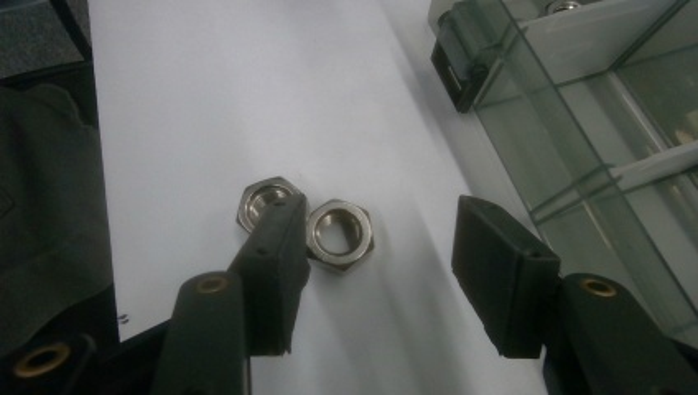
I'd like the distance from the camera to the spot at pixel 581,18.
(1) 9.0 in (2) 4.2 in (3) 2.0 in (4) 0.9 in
(2) 4.2 in
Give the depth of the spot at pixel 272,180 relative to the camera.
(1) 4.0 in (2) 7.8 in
(1) 4.0 in
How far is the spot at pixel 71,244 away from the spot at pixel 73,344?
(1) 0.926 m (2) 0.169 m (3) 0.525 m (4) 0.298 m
(2) 0.169 m
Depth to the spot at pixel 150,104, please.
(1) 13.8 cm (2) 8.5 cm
(1) 13.8 cm
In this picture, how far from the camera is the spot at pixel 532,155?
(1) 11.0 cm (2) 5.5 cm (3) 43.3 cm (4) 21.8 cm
(1) 11.0 cm
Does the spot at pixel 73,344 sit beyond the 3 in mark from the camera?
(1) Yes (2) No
(2) No
